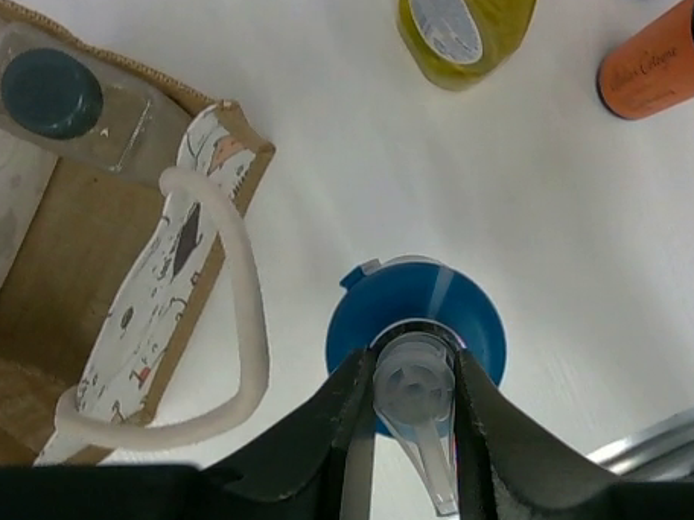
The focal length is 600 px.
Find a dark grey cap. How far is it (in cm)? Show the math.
Pixel: (49, 90)
Edge pixels: (29, 131), (73, 58)
Apparent size = √((73 - 29)² + (131 - 58)²) = 85 px
True size ≈ 3.5 cm
Depth = focal length × true size / apparent size = 600 × 3.5 / 85 = 24.7 cm
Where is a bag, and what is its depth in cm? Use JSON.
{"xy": [142, 303], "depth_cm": 31.1}
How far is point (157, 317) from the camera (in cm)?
35.1
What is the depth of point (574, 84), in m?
0.447
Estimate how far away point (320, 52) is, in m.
0.423
